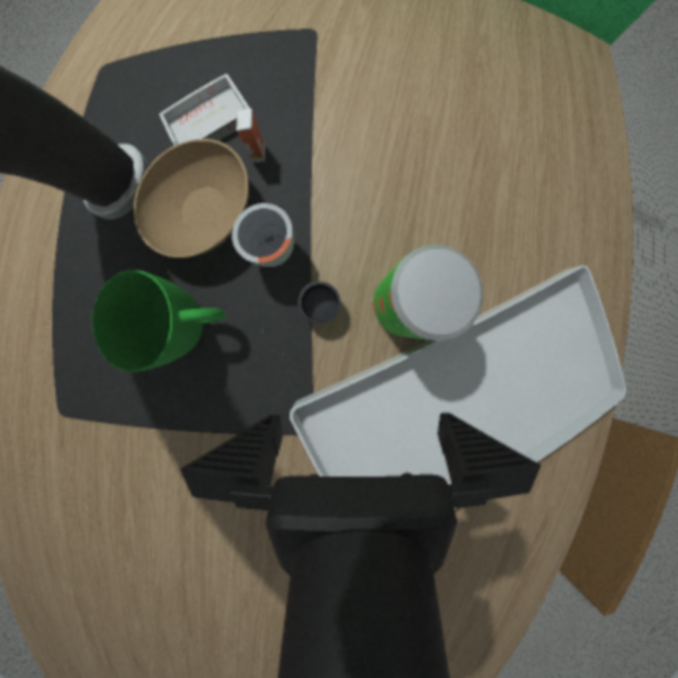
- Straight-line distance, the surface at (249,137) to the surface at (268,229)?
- 9 cm
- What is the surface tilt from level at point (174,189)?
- 41 degrees
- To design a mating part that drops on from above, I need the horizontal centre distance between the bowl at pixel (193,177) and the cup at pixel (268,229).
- 9 cm
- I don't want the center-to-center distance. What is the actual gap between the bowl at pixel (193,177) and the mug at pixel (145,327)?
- 2 cm
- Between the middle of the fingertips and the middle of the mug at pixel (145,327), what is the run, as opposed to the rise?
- 19 cm
